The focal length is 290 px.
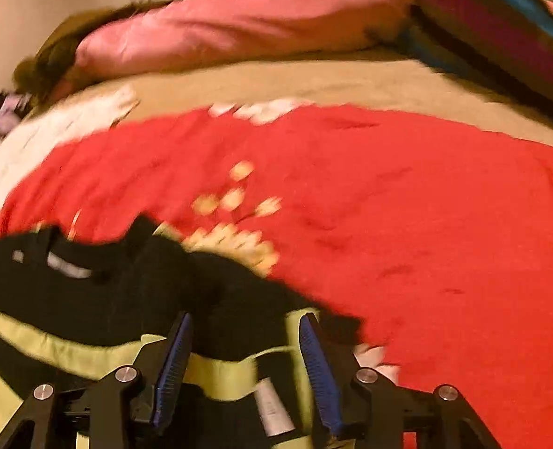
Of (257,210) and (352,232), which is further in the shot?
(257,210)

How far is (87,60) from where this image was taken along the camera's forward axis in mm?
627

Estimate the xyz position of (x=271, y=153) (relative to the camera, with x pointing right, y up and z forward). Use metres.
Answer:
(-0.004, 0.062, 0.246)

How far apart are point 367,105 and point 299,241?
0.776 ft

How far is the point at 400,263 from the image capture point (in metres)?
0.169

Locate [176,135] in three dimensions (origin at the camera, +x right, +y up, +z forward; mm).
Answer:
(-107, 100, 293)

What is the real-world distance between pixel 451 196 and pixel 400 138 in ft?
0.261

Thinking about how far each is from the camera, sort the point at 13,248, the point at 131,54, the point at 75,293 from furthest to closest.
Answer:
the point at 131,54, the point at 13,248, the point at 75,293

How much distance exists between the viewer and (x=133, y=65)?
0.564 m

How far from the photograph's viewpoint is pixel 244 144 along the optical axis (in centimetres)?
26.0

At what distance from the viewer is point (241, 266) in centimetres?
17.6

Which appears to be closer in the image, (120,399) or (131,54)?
(120,399)

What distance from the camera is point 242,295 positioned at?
0.156m

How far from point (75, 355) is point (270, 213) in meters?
0.166

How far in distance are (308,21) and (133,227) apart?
18.93 inches

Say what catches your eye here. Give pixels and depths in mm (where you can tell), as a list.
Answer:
- striped pillow [529,40]
- small white label [272,409]: 111 mm

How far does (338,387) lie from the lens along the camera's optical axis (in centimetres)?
7.2

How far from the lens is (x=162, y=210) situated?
0.717ft
